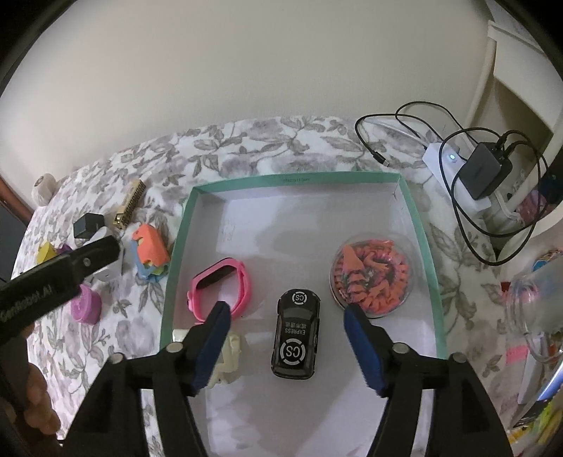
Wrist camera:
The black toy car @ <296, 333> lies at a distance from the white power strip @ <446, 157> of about 27.8 centimeters.
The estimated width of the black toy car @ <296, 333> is 3.1 centimeters.
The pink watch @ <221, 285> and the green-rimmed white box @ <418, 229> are 19.1 centimeters apart.
